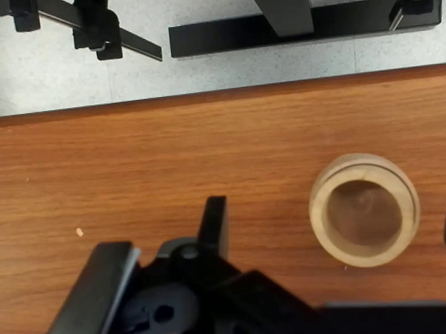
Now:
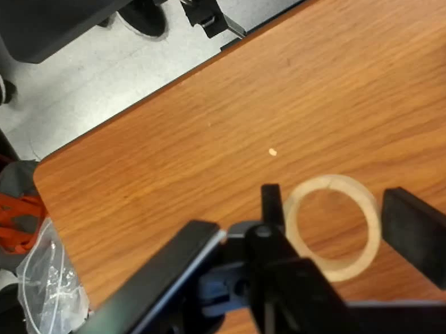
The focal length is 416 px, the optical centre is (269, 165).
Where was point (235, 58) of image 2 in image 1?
[72, 127]
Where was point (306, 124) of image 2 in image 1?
[119, 219]
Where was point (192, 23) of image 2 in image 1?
[77, 47]
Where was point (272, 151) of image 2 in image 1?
[79, 231]
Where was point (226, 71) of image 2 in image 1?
[60, 136]
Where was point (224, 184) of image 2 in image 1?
[24, 243]
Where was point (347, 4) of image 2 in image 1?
[192, 124]
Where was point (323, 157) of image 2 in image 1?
hidden
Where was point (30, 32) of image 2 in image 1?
out of view
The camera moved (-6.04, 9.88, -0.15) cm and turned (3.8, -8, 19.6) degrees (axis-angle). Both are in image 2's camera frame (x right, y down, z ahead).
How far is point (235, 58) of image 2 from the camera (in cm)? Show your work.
Same point in image 1: (72, 127)
Lens distortion: small
With the camera's turn undone = (72, 127) rotated by (-3.8, 8, -19.6) degrees = (141, 211)
Disparity in y = 211 − 58 = 153 px
Pixels from centre = 211 − 165 = 46 px
Depth = (focal length × move down − pixels from centre × move ahead) / disparity = (416 × 9.88 − 46 × (-0.15)) / 153 = (4110.08 − (-6.9)) / 153 = 4116.98 / 153 = 26.9 cm
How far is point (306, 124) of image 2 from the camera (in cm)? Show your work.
Same point in image 1: (119, 219)
Lens distortion: small
With the camera's turn undone = (119, 219) rotated by (-3.8, 8, -19.6) degrees = (210, 281)
Disparity in y = 281 − 124 = 157 px
Pixels from centre = 281 − 165 = 116 px
Depth = (focal length × move down − pixels from centre × move ahead) / disparity = (416 × 9.88 − 116 × (-0.15)) / 157 = (4110.08 − (-17.4)) / 157 = 4127.48 / 157 = 26.3 cm
